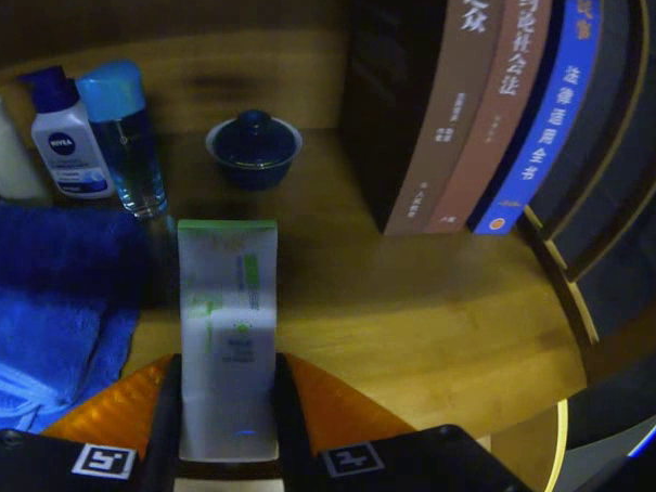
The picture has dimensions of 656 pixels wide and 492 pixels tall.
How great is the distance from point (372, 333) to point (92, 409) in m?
0.168

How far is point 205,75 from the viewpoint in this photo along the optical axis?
0.922 ft

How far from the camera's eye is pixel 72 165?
22.4cm

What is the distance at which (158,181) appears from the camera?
0.789 ft

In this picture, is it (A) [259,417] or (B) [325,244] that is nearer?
(A) [259,417]

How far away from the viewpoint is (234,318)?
0.394 feet

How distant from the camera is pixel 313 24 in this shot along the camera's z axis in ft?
0.842

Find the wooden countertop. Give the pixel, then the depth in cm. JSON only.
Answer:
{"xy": [429, 325], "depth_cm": 22.5}

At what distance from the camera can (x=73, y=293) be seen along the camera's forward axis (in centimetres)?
14.1

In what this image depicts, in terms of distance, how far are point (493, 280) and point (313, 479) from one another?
235 millimetres

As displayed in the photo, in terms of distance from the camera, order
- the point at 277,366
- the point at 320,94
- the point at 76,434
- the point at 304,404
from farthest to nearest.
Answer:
1. the point at 320,94
2. the point at 277,366
3. the point at 304,404
4. the point at 76,434

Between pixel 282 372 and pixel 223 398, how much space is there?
24mm

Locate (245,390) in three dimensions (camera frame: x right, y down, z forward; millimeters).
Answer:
(-26, 60, 116)

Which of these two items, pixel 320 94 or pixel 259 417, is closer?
pixel 259 417

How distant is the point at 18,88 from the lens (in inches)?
8.85

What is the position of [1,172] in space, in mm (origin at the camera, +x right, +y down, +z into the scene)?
(-245, -62, 180)

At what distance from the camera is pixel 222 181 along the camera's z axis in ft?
0.955
